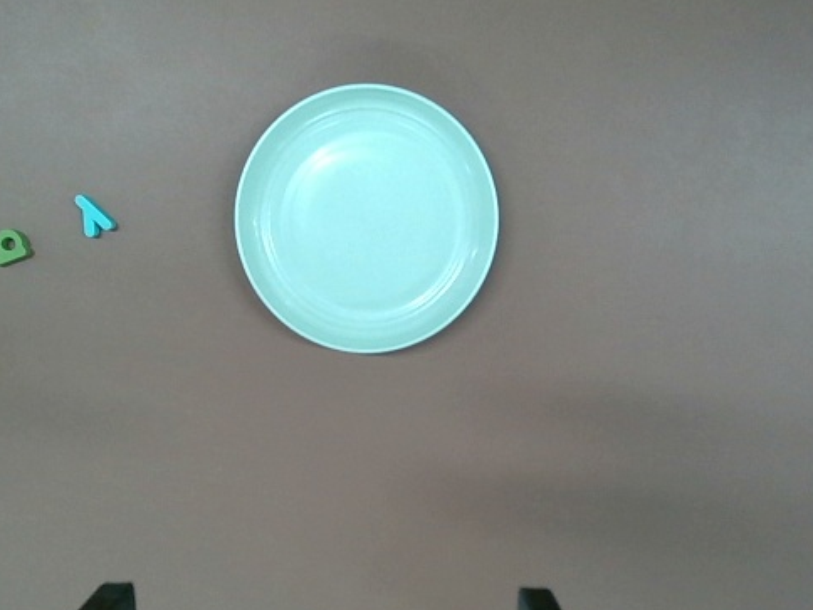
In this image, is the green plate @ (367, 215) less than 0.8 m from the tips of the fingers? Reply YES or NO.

YES

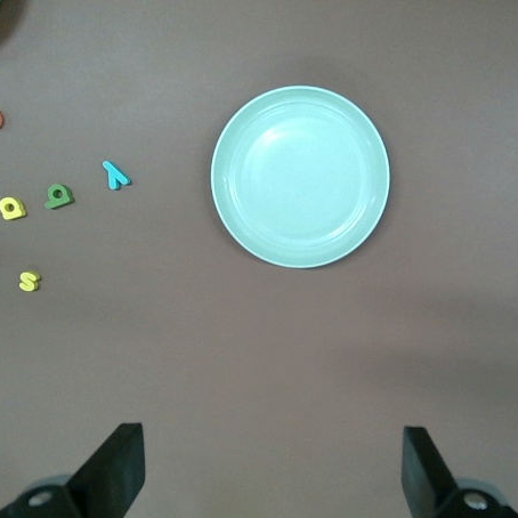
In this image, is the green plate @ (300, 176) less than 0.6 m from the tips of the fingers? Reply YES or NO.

YES

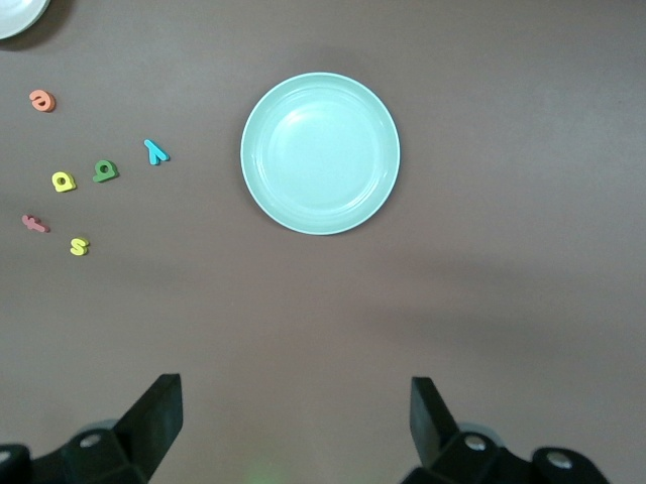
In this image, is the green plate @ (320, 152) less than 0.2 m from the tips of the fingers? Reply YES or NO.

NO

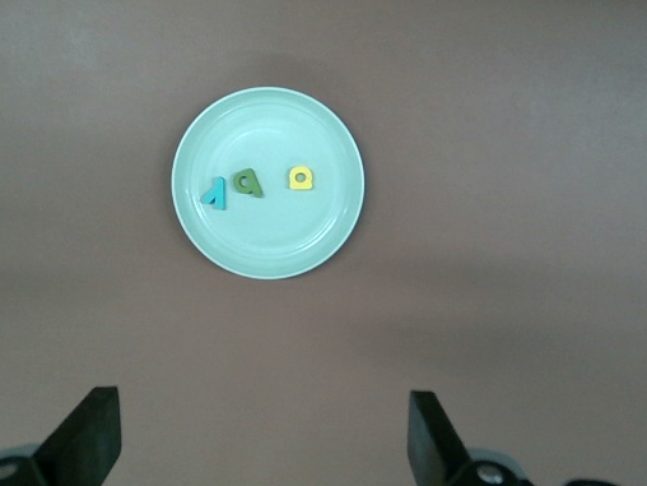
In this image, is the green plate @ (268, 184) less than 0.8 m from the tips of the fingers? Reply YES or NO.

YES

